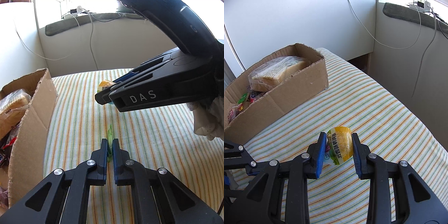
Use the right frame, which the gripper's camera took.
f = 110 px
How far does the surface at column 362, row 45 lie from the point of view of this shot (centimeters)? About 45.0cm from the camera.
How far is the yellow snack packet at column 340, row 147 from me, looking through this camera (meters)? 0.097m.
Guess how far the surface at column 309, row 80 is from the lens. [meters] Around 0.155m.
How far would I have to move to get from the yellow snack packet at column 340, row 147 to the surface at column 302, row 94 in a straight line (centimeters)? Roughly 10.9cm in a straight line.
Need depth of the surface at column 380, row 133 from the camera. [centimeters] The camera is 13.6cm from the surface at column 380, row 133.
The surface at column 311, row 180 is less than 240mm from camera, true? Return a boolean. true
